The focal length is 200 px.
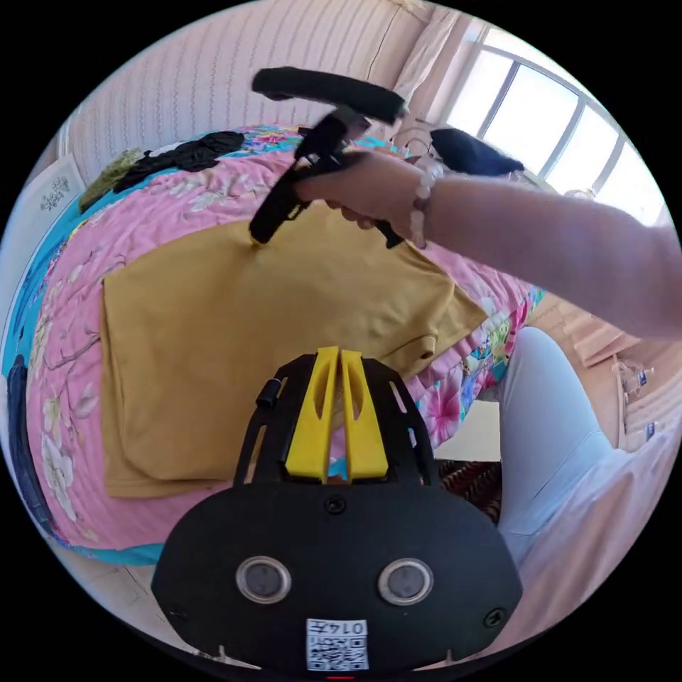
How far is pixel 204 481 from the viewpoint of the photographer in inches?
5.46

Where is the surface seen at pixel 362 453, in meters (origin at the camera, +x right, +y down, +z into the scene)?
(0.007, 0.038, 0.066)

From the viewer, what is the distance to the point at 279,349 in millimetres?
205

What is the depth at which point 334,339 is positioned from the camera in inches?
8.74

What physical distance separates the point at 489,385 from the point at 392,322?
0.35 meters

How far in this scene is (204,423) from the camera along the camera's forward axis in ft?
0.52

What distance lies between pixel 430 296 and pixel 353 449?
10.87 inches

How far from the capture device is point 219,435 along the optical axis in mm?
157

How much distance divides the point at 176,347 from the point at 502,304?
0.58 m

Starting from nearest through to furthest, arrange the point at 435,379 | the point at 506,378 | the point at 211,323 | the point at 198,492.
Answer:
1. the point at 198,492
2. the point at 211,323
3. the point at 435,379
4. the point at 506,378

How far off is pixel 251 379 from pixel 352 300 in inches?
6.06

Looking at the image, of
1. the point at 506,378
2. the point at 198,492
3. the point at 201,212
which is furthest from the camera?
the point at 506,378

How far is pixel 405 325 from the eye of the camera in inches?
9.87

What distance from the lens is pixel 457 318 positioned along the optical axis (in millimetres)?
282

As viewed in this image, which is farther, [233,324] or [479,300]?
[479,300]

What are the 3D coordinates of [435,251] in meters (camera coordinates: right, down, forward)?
(0.185, -0.194, 0.353)

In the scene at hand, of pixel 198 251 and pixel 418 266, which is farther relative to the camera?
pixel 418 266

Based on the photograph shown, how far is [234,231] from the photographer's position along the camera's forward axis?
270mm

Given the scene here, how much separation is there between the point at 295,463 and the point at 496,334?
1.442 ft

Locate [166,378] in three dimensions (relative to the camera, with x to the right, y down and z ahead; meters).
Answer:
(-0.188, 0.033, 0.160)

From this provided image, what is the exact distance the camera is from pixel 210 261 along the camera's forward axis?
9.12 inches

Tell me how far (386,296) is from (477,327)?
0.517 feet

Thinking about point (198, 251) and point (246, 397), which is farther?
point (198, 251)
